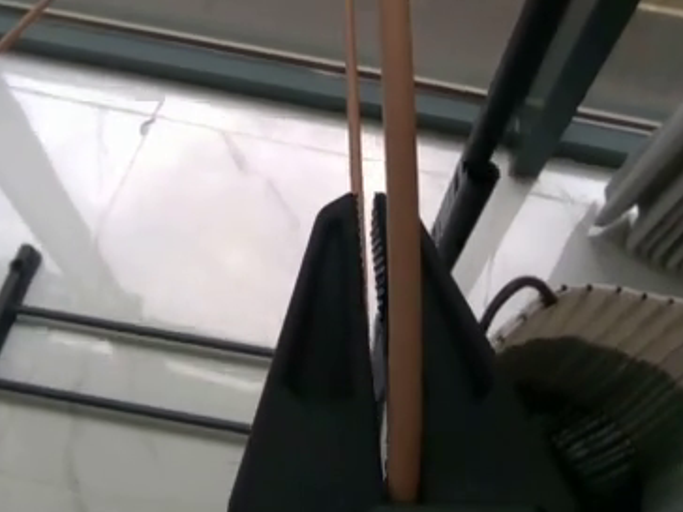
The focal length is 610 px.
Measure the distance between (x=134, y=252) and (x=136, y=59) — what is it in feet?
1.545

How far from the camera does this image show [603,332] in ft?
2.824

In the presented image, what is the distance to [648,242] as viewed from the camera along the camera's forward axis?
4.081ft

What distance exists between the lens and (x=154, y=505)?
1026 mm

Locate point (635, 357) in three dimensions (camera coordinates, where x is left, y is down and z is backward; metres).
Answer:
(-0.417, 0.143, -0.886)

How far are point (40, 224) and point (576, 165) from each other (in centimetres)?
117.1

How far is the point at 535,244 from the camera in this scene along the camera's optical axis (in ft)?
4.246

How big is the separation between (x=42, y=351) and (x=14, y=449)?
176mm

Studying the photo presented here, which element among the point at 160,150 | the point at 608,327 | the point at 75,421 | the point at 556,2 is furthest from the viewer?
the point at 160,150

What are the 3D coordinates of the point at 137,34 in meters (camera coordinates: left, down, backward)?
(0.480, -0.523, -1.378)

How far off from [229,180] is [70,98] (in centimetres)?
43.9

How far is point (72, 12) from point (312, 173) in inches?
27.58

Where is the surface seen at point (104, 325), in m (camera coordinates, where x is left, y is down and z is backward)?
(0.447, 0.129, -1.124)

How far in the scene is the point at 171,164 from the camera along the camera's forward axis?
1.306m

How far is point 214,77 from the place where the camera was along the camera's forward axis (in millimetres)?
1361

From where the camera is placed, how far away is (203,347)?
1.144 meters

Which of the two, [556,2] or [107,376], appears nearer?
[556,2]

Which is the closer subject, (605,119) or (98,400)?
(98,400)

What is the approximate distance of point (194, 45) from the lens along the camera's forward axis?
54.21 inches

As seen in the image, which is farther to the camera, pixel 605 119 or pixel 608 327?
pixel 605 119

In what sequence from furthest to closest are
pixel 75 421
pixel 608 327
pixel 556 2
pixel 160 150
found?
pixel 160 150, pixel 75 421, pixel 608 327, pixel 556 2

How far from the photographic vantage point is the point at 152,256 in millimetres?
1215

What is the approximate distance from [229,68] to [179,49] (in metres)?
0.132
